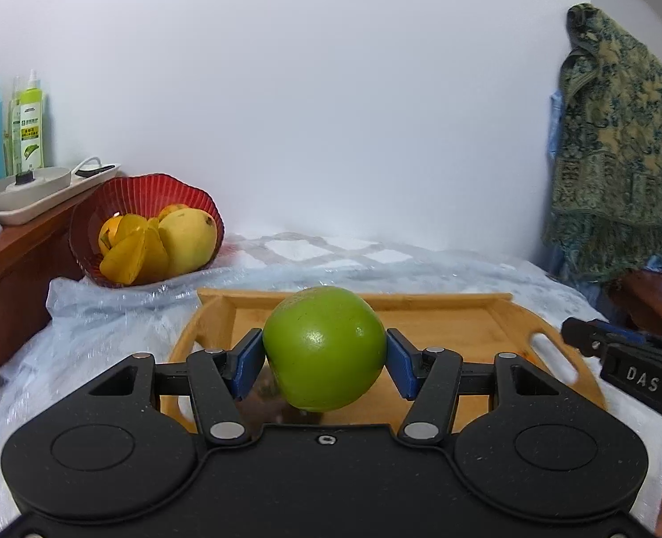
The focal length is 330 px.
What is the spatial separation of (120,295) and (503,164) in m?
0.727

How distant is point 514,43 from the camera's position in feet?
1.642

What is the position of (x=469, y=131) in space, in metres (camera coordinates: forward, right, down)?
(0.587, 0.281, -0.274)

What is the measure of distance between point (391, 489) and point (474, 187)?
27.44 inches

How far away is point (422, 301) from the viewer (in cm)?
37.0

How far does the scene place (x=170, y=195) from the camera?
460mm

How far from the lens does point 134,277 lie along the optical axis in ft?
1.059

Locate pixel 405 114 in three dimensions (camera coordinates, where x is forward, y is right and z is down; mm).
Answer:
(563, 140, -288)

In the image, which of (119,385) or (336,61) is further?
(336,61)

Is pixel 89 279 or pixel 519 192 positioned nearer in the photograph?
pixel 89 279

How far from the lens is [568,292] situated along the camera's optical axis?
0.505 metres

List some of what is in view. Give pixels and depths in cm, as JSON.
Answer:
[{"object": "wooden tray", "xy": [452, 325], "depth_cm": 35.2}, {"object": "plastic-covered tablecloth", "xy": [96, 329], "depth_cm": 27.9}, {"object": "red bowl", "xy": [151, 191], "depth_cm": 44.9}, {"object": "green apple", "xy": [324, 348], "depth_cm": 12.1}]

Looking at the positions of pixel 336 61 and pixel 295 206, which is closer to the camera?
pixel 336 61

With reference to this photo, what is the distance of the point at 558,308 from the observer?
0.436 meters

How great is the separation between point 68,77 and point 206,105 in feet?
1.121

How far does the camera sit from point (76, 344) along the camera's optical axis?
0.256 metres

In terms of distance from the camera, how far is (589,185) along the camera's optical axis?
52.8cm

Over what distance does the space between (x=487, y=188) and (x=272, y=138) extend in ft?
1.503
